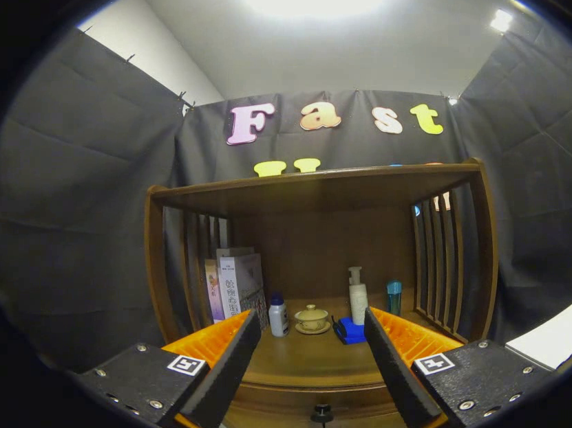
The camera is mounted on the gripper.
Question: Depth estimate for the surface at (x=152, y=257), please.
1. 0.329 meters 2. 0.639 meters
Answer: 1

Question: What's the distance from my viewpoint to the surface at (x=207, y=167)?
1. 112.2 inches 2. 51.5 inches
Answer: 2

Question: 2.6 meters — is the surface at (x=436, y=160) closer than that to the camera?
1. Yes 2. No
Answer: 1

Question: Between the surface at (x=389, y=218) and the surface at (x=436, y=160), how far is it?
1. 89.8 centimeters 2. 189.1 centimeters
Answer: 1

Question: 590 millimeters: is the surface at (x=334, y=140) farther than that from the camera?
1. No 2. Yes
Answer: 2

